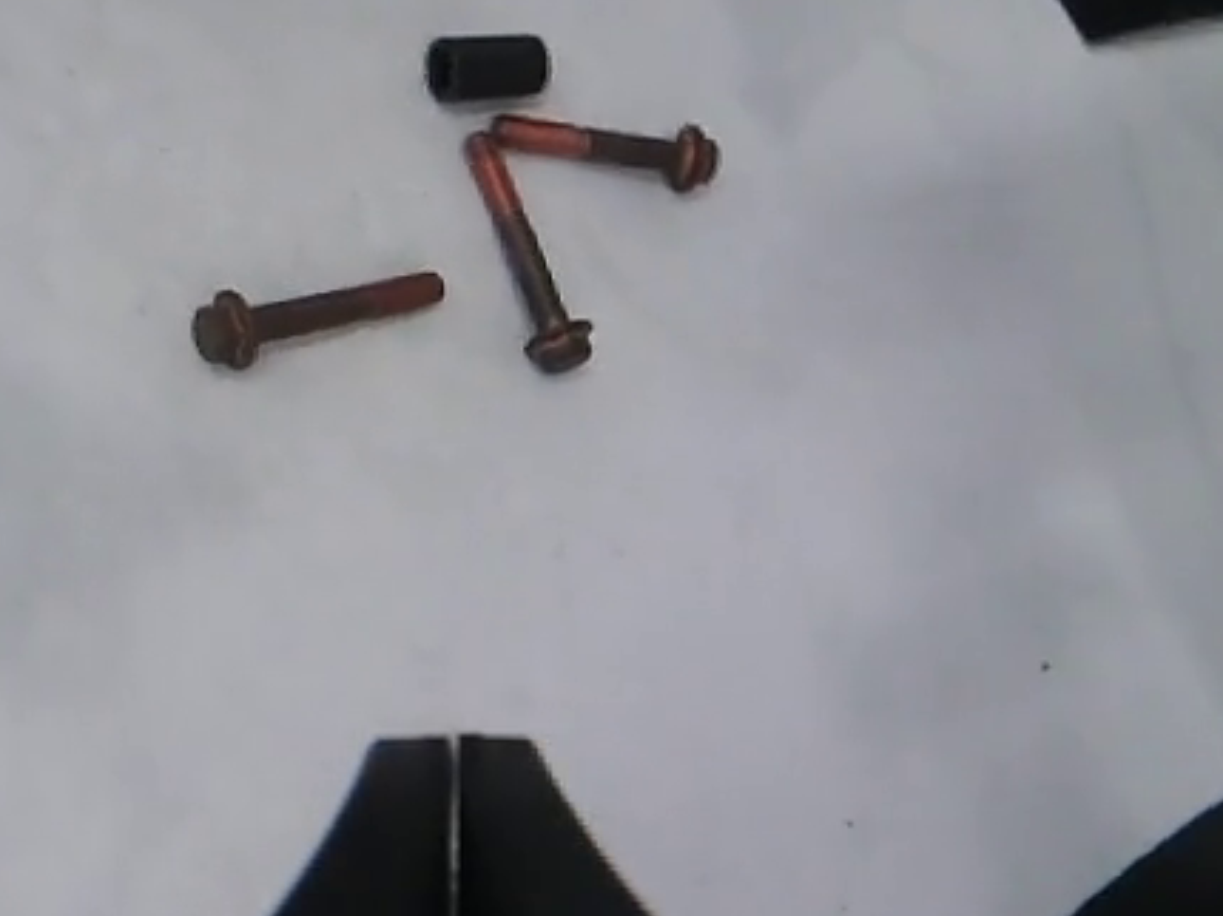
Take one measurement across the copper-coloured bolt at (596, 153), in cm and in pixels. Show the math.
Actual size ≈ 6.9 cm
Edge pixels: (500, 147), (719, 161)
Size in pixels = √((719 - 500)² + (161 - 147)²) = 219 px
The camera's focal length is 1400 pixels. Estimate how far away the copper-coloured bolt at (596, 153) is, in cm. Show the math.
Depth = focal length · actual size / size in pixels = 1400 · 6.9 / 219 = 44.1 cm
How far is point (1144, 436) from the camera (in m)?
0.497
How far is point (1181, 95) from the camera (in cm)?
56.5
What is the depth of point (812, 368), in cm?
44.0
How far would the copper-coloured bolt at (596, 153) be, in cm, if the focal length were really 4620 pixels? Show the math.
Depth = focal length · actual size / size in pixels = 4620 · 6.9 / 219 = 145.6 cm
